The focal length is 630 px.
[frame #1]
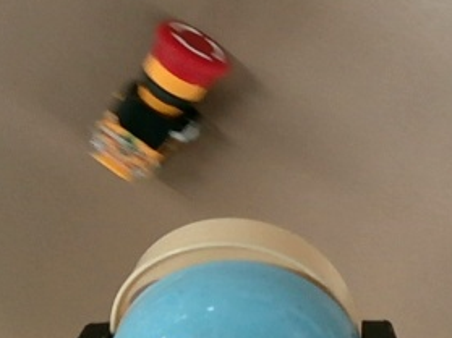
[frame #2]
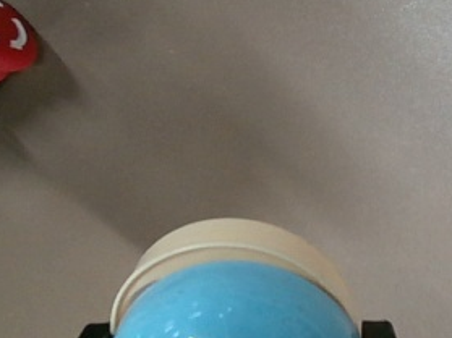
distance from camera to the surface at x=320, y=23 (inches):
8
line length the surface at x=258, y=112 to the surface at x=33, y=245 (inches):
4
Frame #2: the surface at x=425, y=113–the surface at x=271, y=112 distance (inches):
2
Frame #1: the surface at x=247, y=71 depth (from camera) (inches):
12
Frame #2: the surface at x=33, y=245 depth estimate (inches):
10
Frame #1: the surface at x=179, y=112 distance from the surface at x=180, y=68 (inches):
1
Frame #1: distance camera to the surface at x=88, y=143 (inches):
14
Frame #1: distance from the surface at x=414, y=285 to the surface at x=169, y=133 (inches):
6
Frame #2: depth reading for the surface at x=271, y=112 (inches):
9
